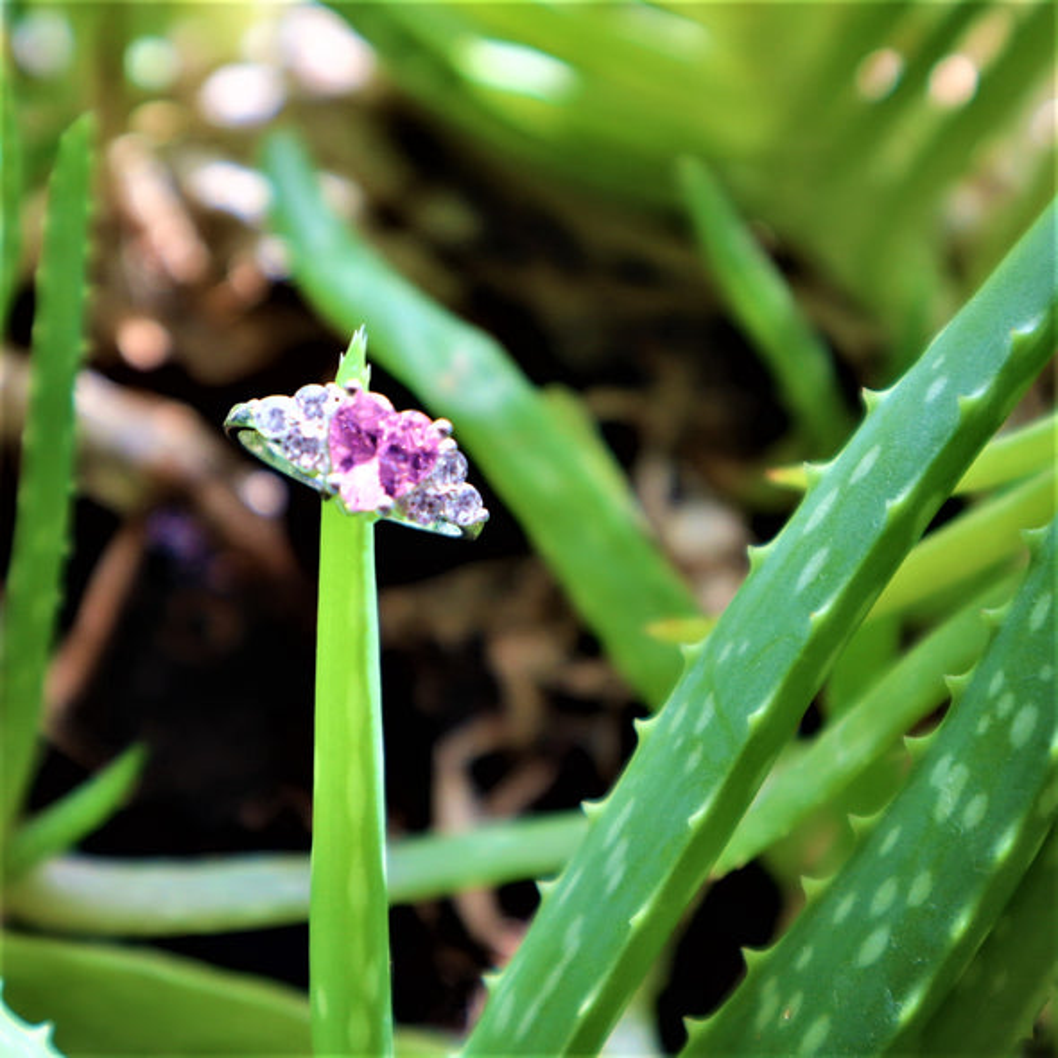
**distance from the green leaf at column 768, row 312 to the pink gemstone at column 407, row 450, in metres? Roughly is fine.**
Estimated: 0.13 m.

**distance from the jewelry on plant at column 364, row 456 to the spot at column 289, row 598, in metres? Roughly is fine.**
Estimated: 0.15 m.

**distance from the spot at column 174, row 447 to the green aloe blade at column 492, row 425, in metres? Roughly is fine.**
Estimated: 0.07 m.

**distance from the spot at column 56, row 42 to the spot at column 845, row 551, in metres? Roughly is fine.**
Estimated: 0.20 m.

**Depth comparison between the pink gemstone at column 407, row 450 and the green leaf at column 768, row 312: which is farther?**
The more distant is the green leaf.

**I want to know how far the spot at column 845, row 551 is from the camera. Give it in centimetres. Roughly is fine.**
Roughly 15 cm.

